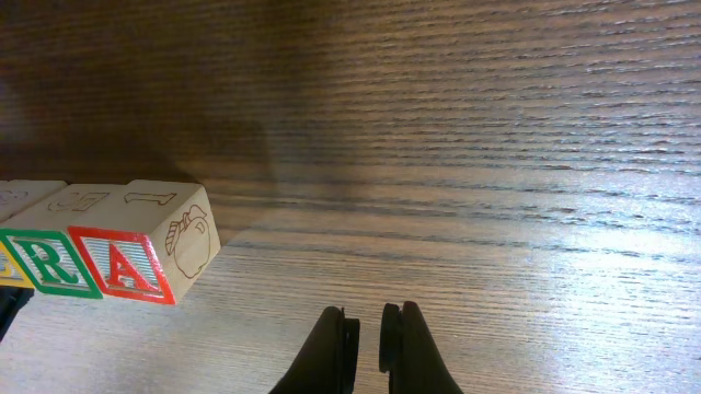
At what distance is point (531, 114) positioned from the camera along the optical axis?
0.092 meters

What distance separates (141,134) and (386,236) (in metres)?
0.091

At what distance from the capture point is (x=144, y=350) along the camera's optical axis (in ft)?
0.645

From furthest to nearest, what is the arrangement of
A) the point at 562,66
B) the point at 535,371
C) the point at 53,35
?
1. the point at 535,371
2. the point at 53,35
3. the point at 562,66

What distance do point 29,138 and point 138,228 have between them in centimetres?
7.2

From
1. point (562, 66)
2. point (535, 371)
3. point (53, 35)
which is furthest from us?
point (535, 371)

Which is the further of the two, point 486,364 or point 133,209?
point 486,364

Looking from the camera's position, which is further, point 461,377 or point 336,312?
point 461,377

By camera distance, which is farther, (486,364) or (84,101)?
(486,364)

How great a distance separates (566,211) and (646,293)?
0.041m

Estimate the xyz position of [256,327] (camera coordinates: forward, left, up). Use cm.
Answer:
(16.3, 4.2, -6.1)

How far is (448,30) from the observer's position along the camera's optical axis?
86 millimetres

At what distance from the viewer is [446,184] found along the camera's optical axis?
4.23 inches

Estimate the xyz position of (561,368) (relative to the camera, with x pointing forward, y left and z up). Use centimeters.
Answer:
(13.6, -8.3, -6.7)

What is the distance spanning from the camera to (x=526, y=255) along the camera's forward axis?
11.4cm

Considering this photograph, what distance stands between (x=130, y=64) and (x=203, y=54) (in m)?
0.026

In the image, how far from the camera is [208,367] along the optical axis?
0.626 feet

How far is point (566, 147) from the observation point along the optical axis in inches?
3.71

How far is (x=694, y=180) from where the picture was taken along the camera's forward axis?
92 mm

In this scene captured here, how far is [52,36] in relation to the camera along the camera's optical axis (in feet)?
0.359

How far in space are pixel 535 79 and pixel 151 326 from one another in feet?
0.658

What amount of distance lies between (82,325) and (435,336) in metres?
0.192

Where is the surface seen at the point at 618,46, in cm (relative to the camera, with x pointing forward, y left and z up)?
(8.1, -6.2, 3.4)
